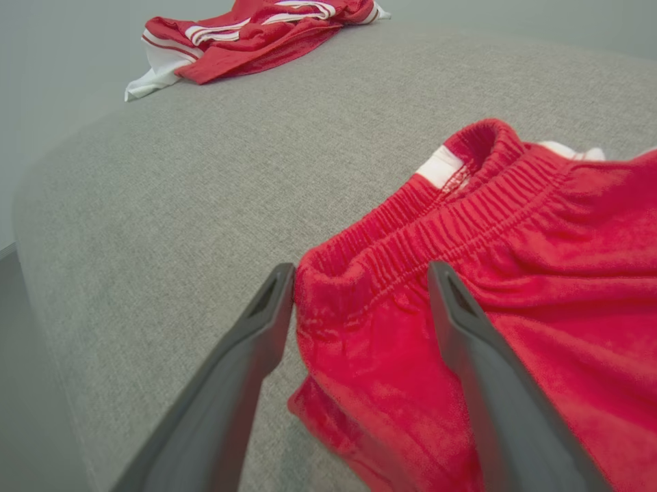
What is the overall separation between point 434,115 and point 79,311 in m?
0.260

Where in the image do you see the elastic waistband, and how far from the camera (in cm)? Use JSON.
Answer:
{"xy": [452, 206], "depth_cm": 11.4}

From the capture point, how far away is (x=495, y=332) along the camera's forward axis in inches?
2.99

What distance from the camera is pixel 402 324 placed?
109 mm

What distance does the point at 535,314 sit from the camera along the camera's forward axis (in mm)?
102

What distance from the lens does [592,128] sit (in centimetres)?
18.8

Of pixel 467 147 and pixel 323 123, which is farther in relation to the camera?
pixel 323 123

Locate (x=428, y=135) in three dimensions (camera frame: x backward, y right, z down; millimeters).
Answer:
(-215, 65, -72)

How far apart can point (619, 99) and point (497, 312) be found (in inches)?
8.11

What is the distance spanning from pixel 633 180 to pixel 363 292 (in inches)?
3.68

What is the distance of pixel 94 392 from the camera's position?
0.573ft

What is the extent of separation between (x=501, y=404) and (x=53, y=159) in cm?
44.8

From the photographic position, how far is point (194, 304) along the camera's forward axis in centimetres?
18.0

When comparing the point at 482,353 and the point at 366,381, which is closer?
the point at 482,353

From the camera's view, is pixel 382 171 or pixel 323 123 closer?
pixel 382 171

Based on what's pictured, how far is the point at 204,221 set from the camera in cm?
21.7

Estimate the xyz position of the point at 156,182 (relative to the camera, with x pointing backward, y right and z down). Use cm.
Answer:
(-26.1, -13.0, -4.8)

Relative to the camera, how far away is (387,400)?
0.313ft
